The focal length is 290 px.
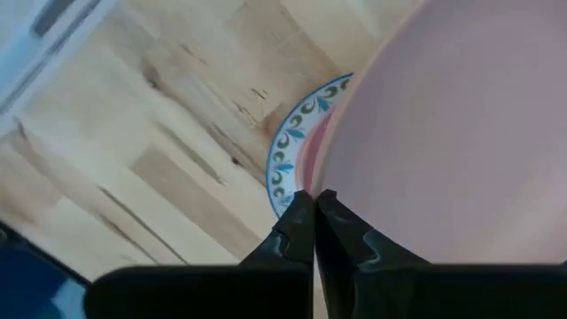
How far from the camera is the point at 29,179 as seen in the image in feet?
1.05

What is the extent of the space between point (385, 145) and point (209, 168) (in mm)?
213

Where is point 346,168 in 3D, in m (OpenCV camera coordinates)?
(0.027, 0.004, 0.119)

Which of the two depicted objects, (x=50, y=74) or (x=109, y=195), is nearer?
(x=50, y=74)

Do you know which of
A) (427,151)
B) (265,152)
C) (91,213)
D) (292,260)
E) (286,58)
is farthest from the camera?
(91,213)

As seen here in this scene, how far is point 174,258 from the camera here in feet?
1.16

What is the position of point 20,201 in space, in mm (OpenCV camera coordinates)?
(-307, 49, 333)

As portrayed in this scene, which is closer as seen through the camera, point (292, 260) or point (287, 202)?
point (292, 260)

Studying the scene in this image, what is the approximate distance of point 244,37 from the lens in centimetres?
24.5

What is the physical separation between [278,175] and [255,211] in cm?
6.1

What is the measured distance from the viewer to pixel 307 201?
0.09 m

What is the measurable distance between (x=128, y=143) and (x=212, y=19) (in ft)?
0.50

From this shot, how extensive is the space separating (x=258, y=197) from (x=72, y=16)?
9.30 inches

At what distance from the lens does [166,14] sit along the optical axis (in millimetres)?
241

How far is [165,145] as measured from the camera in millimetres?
292

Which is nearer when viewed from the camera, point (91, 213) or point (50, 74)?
point (50, 74)

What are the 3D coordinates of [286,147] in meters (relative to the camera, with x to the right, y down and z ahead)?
(0.004, -0.012, 0.272)

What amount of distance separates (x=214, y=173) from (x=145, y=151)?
7.4 centimetres

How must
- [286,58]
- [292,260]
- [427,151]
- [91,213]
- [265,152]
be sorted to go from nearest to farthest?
[292,260]
[427,151]
[286,58]
[265,152]
[91,213]

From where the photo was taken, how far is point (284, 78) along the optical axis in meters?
0.26

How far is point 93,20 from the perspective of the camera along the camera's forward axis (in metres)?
0.25

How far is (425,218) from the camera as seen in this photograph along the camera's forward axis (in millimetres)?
145

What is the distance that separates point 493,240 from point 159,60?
28.3 centimetres
